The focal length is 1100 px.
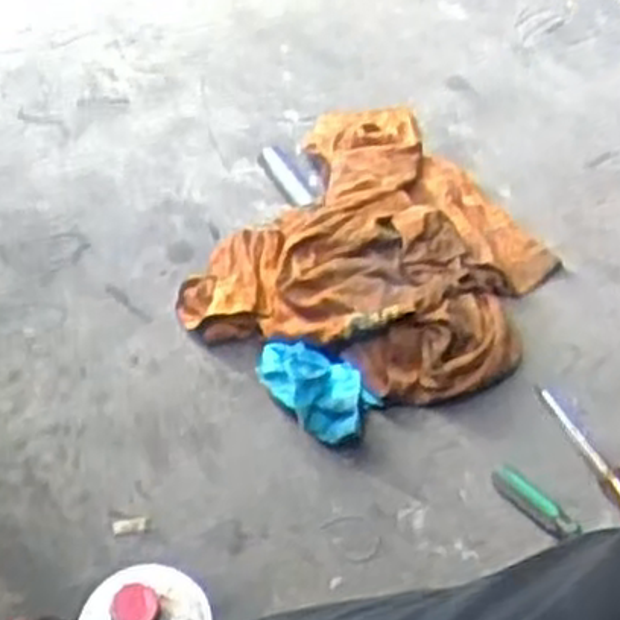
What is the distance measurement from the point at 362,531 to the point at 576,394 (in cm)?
22.9

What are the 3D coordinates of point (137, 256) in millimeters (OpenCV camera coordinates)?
(-176, -55, 1116)

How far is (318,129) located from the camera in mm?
1169

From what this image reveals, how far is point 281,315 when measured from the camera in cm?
101.2

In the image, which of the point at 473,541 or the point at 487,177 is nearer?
the point at 473,541

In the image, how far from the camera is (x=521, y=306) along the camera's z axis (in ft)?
3.396

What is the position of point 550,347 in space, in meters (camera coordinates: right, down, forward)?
(0.216, 0.032, 1.015)

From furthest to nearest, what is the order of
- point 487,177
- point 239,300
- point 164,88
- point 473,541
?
1. point 164,88
2. point 487,177
3. point 239,300
4. point 473,541

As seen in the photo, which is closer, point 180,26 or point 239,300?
point 239,300

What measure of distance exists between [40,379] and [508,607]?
640mm

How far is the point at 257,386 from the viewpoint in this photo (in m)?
1.028

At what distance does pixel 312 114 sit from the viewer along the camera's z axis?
121.8 cm

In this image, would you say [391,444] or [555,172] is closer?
[391,444]

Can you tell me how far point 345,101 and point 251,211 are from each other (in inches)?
7.83

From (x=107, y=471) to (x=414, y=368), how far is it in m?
0.285

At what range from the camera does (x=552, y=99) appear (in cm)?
123.8

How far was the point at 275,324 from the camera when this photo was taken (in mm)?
1016

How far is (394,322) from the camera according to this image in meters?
0.969

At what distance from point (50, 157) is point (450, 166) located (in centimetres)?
45.3

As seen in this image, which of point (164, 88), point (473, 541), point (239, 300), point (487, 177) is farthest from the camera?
point (164, 88)

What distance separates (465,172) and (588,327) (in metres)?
0.216

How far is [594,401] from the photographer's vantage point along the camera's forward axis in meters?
0.984

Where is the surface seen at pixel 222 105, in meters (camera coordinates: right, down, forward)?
(-0.101, -0.237, 1.256)
